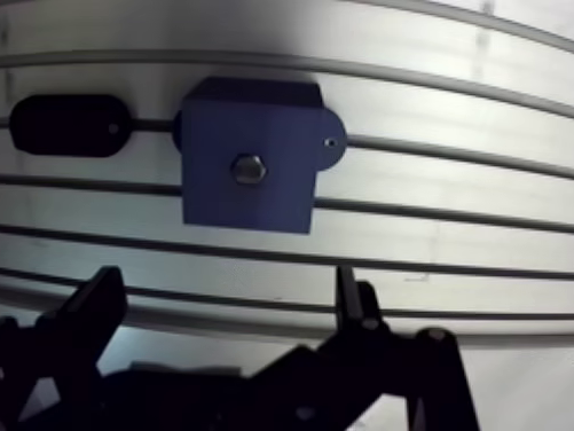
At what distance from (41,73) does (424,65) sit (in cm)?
27.4

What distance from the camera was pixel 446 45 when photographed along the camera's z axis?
26.4 cm

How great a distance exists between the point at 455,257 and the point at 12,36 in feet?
1.288

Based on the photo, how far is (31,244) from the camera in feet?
1.143

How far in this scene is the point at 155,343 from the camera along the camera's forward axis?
381 millimetres

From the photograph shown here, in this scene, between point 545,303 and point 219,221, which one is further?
point 545,303

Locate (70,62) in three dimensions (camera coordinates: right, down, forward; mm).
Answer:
(-158, -112, 278)

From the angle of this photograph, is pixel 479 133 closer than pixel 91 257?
Yes

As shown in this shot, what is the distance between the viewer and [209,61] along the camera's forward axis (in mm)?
282

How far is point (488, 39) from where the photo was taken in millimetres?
259

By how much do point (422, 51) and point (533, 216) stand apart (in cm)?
16.7

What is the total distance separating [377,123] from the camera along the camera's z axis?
0.957 ft

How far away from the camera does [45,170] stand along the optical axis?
1.030 ft

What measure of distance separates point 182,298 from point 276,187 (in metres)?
0.181

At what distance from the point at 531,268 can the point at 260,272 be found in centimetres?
23.8

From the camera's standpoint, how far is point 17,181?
323 mm

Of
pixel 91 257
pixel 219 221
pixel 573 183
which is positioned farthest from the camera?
pixel 91 257

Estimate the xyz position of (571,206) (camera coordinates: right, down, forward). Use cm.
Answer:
(24.0, -0.9, 31.6)

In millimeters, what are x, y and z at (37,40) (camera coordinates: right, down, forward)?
(-184, -128, 265)

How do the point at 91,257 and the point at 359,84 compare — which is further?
the point at 91,257

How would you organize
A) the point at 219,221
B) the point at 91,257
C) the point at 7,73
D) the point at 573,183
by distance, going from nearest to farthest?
the point at 219,221
the point at 7,73
the point at 573,183
the point at 91,257

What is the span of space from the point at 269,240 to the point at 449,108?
166 millimetres

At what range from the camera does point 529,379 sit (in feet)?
1.311
